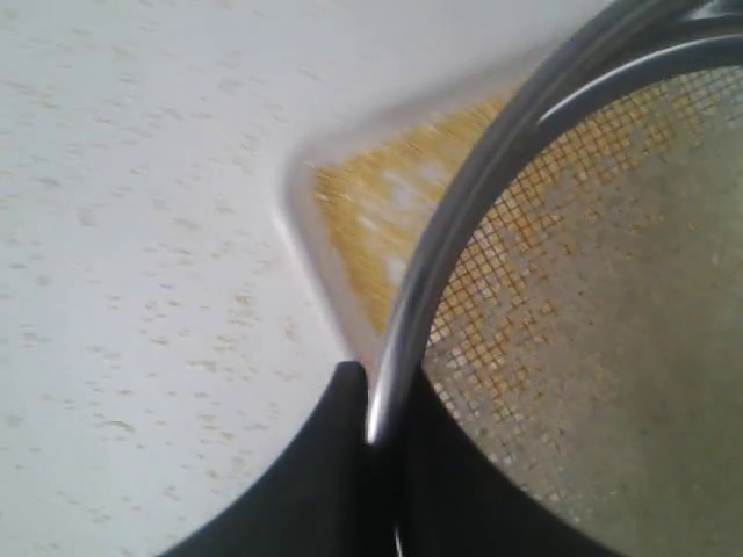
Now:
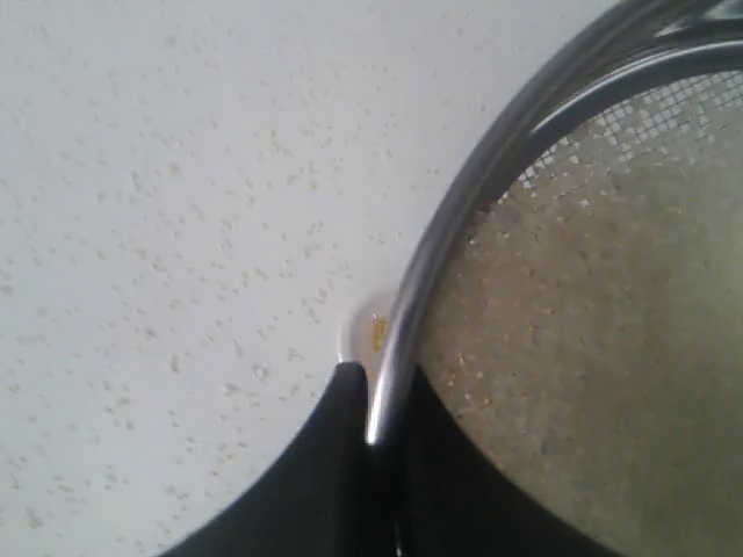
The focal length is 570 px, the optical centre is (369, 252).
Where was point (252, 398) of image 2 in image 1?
[183, 261]
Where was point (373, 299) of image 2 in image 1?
[316, 151]
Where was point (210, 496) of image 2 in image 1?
[143, 362]
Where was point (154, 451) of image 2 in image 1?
[77, 318]
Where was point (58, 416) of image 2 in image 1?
out of view
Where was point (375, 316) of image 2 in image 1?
[319, 170]
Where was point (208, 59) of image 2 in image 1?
out of view
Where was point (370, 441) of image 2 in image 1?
moved
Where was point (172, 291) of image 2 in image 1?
[80, 141]
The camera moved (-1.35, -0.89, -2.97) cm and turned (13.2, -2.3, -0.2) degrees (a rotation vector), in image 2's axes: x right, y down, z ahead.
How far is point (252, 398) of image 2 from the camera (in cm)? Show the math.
In image 1: (183, 261)
Lens distortion: small
With the camera's turn undone = (183, 261) rotated by (-13.2, 2.3, 0.2) degrees = (203, 394)
Disparity in x = 203 - 252 = -49 px
Pixels from centre = 203 - 369 = -166 px
Depth = (focal length · move right - pixels from centre · move ahead) / disparity = (570 · (-1.35) - (-166) · (-2.97)) / (-49) = (-769.5 - 493.02) / (-49) = -1262.52 / (-49) = 25.8 cm
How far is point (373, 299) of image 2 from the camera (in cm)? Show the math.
In image 1: (316, 151)
Lens distortion: small
With the camera's turn undone = (316, 151) rotated by (-13.2, 2.3, 0.2) degrees = (340, 283)
Disparity in x = 340 - 373 = -33 px
Pixels from centre = 340 - 369 = -29 px
Depth = (focal length · move right - pixels from centre · move ahead) / disparity = (570 · (-1.35) - (-29) · (-2.97)) / (-33) = (-769.5 - 86.13) / (-33) = -855.63 / (-33) = 25.9 cm
